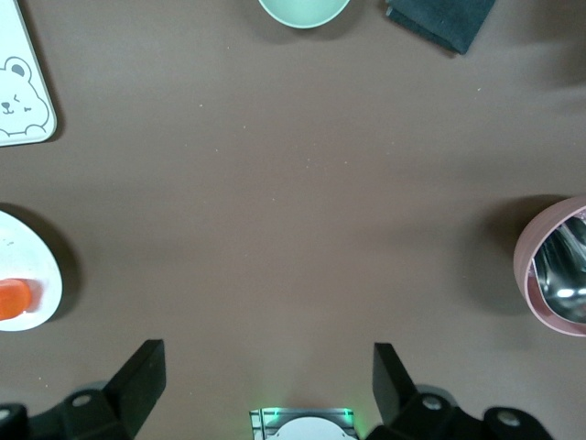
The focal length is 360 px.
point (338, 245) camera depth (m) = 0.548
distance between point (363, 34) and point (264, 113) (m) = 0.162
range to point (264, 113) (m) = 0.486
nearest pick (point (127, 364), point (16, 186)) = point (127, 364)
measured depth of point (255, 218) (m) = 0.539
